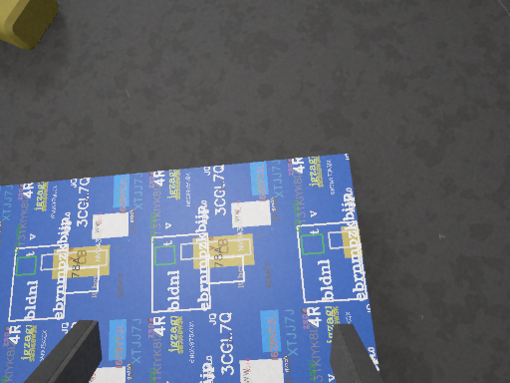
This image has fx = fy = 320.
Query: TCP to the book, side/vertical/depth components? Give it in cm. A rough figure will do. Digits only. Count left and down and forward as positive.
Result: 2, -1, 4
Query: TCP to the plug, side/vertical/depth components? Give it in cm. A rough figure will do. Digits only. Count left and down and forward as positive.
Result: 13, -13, 13
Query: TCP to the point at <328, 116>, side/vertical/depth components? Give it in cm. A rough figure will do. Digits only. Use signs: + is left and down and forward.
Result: -6, -8, 10
